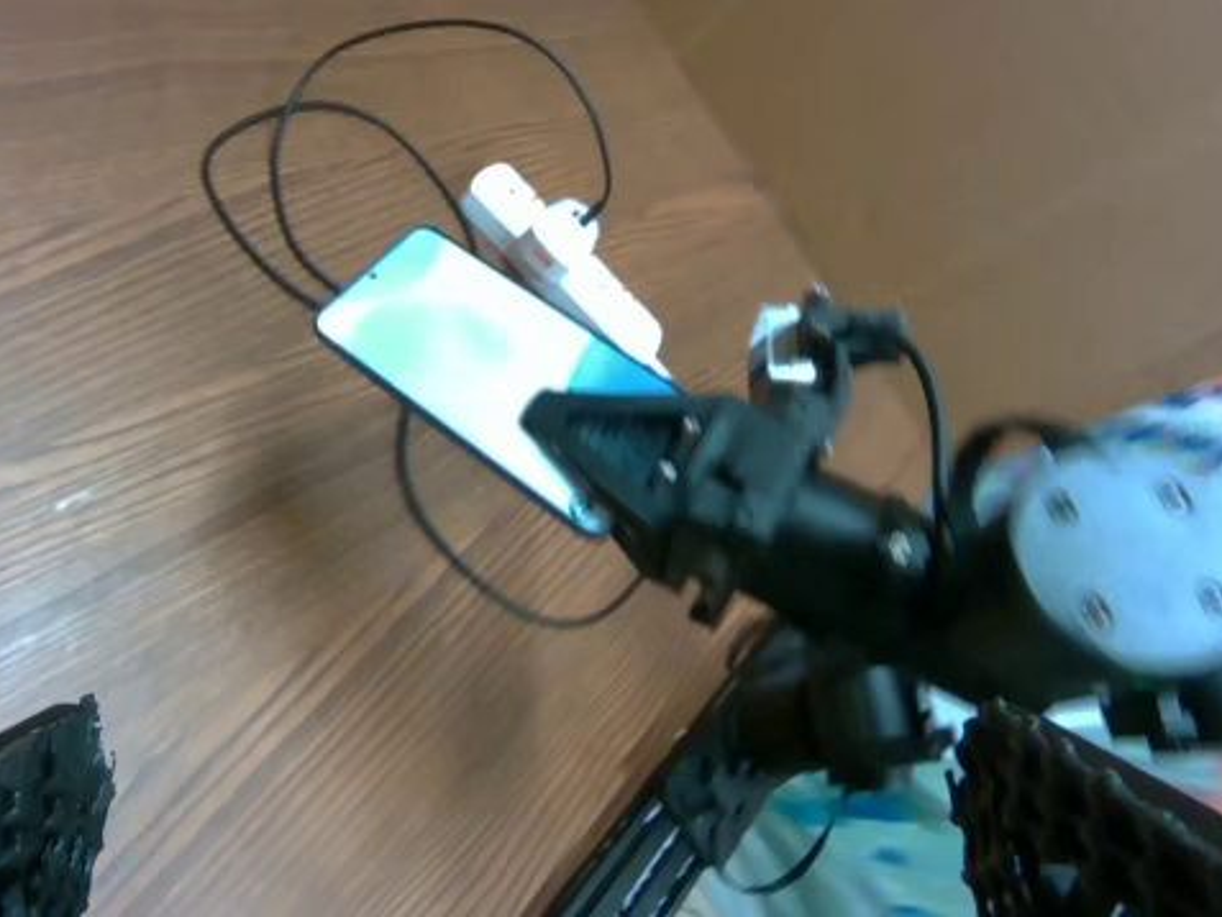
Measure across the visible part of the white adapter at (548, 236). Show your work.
Actual size ≈ 20.7 cm
Edges: (484, 169), (657, 350)
Size in the image = √((657 - 484)² + (350 - 169)²) = 250 px
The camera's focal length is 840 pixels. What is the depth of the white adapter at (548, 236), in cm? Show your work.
Distance = focal length × actual size / size in the image = 840 × 20.7 / 250 = 69.6 cm
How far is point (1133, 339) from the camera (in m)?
0.830
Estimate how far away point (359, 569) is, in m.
0.502
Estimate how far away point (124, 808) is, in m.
0.386
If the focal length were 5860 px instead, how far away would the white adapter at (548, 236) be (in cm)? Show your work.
Distance = focal length × actual size / size in the image = 5860 × 20.7 / 250 = 485.2 cm
